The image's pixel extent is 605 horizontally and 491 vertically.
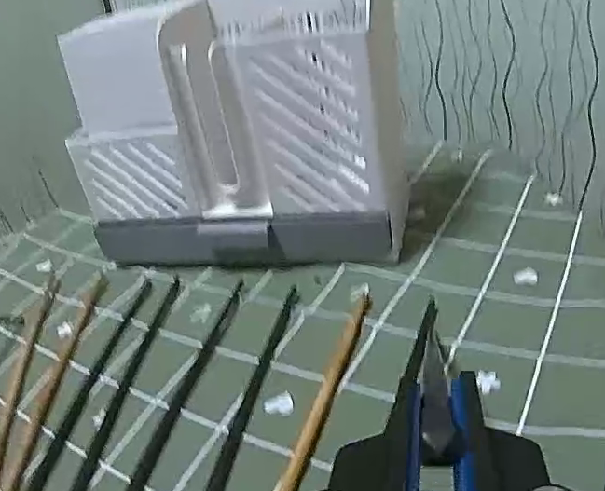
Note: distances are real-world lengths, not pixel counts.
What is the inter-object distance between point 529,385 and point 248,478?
15.0cm

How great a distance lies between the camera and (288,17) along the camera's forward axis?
38.5cm

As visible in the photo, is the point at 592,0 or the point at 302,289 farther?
the point at 592,0

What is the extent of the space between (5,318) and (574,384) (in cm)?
42.1

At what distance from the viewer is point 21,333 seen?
40.6cm

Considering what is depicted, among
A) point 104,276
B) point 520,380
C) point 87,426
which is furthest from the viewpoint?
point 104,276

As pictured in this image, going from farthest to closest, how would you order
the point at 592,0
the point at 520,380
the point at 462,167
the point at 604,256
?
the point at 592,0
the point at 462,167
the point at 604,256
the point at 520,380

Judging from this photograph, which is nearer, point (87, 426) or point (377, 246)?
point (87, 426)

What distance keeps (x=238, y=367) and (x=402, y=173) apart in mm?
178

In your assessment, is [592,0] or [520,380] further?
[592,0]

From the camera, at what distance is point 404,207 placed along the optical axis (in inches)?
16.26

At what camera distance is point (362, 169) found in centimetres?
35.2

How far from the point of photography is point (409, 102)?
795mm

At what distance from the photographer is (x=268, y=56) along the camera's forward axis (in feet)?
1.061

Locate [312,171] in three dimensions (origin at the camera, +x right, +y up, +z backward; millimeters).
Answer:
(6, 47, -363)

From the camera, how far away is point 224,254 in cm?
41.0

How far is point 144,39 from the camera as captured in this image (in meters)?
0.360

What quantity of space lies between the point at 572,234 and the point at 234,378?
0.253m

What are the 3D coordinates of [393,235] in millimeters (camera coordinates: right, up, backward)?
(60, 7, -377)

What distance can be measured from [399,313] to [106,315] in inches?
8.30

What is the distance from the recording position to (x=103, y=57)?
0.379m

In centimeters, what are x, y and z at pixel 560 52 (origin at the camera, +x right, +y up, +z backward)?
(31.3, 24.7, -63.7)

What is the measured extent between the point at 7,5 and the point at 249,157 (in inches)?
29.27
